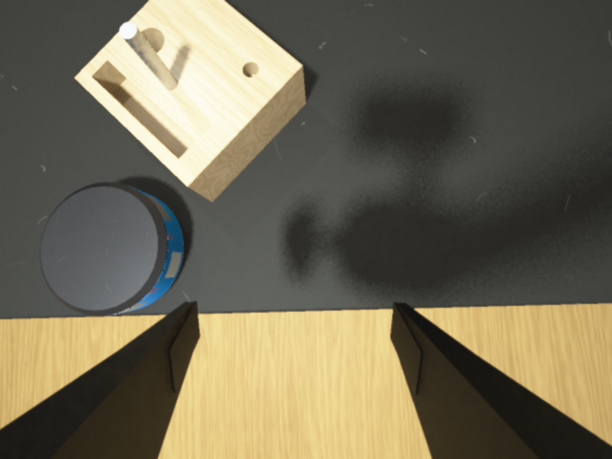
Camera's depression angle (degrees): 83
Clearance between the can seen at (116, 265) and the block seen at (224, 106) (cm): 2.4
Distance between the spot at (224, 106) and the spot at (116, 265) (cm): 11.7
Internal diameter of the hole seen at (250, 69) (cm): 1.0
